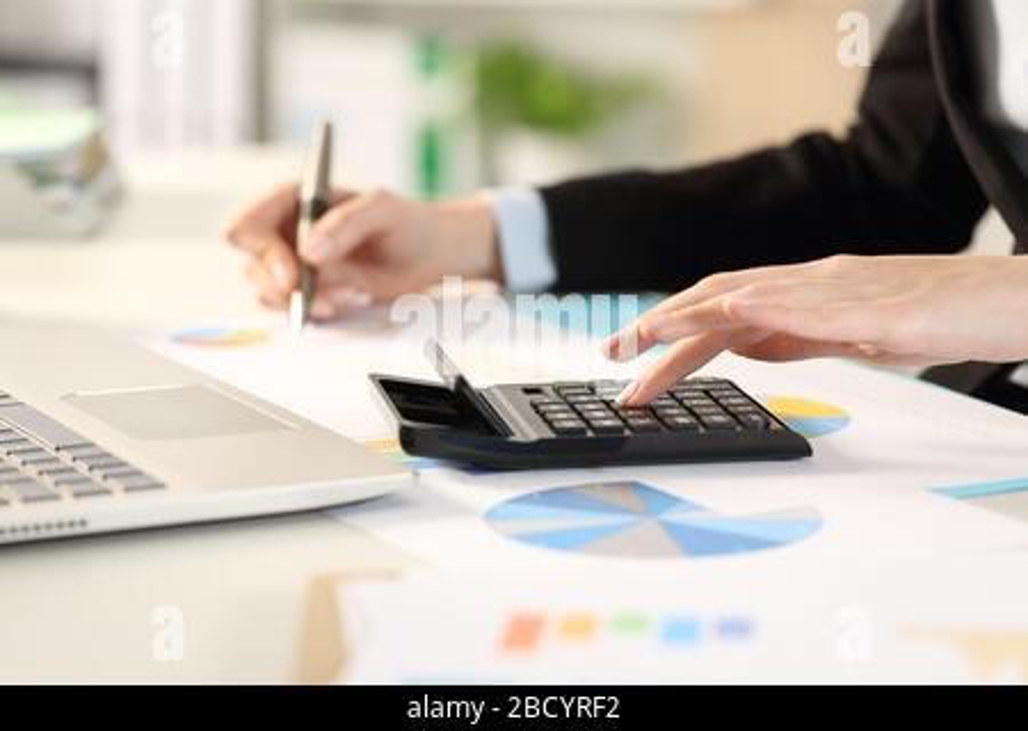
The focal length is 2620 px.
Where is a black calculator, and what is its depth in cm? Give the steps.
Pixel: (581, 421)
Opposite edges: (389, 407), (809, 444)
Apparent span = sqrt((809 - 389)^2 + (444 - 407)^2) = 422 px
True span: about 17.8 cm
Distance from the camera = focal length * true span / apparent span = 2620 * 17.8 / 422 = 110.5 cm
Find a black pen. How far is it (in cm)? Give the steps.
Pixel: (309, 220)
Opposite edges: (298, 332), (325, 122)
Apparent span = sqrt((325 - 298)^2 + (332 - 122)^2) = 212 px
True span: about 11.9 cm
Distance from the camera = focal length * true span / apparent span = 2620 * 11.9 / 212 = 147.1 cm
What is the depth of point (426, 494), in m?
1.05
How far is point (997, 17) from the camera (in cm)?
142.8
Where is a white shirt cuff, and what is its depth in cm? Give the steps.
Pixel: (524, 238)
Opposite edges: (512, 188), (535, 291)
Apparent span = sqrt((535 - 512)^2 + (291 - 188)^2) = 106 px
True span: about 6.2 cm
Distance from the camera = focal length * true span / apparent span = 2620 * 6.2 / 106 = 153.2 cm
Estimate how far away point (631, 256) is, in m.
1.55
